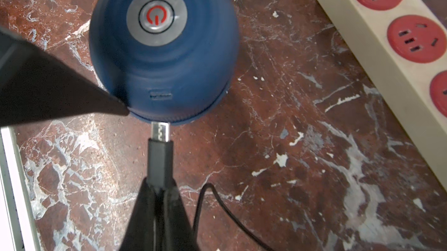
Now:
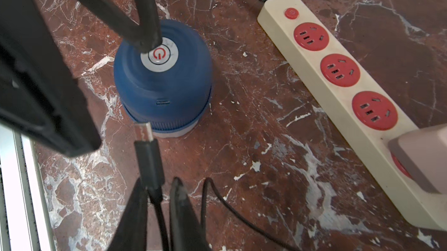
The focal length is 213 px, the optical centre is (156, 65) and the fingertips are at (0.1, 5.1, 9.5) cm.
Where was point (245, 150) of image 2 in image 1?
[268, 139]
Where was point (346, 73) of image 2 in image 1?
[425, 44]
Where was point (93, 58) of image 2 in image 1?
[78, 18]
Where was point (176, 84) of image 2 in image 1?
[183, 67]
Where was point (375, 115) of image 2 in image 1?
out of view
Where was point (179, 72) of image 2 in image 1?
[187, 49]
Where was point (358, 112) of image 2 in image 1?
[437, 100]
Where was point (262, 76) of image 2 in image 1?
[298, 45]
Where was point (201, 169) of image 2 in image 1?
[211, 161]
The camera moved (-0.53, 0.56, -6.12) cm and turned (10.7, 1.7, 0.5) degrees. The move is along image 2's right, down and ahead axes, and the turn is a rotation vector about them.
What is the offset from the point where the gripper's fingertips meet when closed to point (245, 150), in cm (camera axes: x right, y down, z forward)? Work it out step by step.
Match in image 1: (268, 139)
Lens distortion: small
With the camera's turn undone = (268, 139) rotated by (-10.7, -1.7, -0.5) degrees = (270, 185)
Shift in y = 185 − 150 = 35 px
Pixels from centre = 185 − 65 = 120 px
Depth = (focal length × move down − pixels from centre × move ahead) ÷ shift = (213 × 0.56 − 120 × (-6.12)) ÷ 35 = (119.28 − (-734.4)) ÷ 35 = 853.68 ÷ 35 = 24.4 cm
Right of the camera ≈ 10.1 cm
Down from the camera ≈ 9.1 cm
From the fingertips = (right, down, depth) − fingertips = (10.1, 9.1, 24.4) − (0.1, 5.1, 9.5) = (10.0, 4.0, 14.9) cm
Is that point where the fingertips would close? no
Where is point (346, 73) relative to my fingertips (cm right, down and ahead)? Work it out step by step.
Match in image 1: (425, 44)
Lens distortion: small
With the camera's turn undone = (425, 44) rotated by (-10.7, -1.7, -0.5) degrees = (409, 82)
Shift in x = 409 − 346 = 63 px
Pixels from centre = 409 − 156 = 253 px
Depth = (focal length × move right − pixels from centre × move ahead) ÷ shift = (213 × (-0.53) − 253 × (-6.12)) ÷ 63 = (-112.89 − (-1548.36)) ÷ 63 = 1435.47 ÷ 63 = 22.8 cm
Right of the camera = (x − centre x) × depth ÷ focal length = (346 − 156) × 22.8 ÷ 213 = 20.3 cm
Down from the camera = (y − centre y) × depth ÷ focal length = (73 − 65) × 22.8 ÷ 213 = 0.9 cm
From the fingertips = (right, down, depth) − fingertips = (20.3, 0.9, 22.8) − (0.1, 5.1, 9.5) = (20.2, -4.2, 13.3) cm
Is that point where the fingertips would close? no
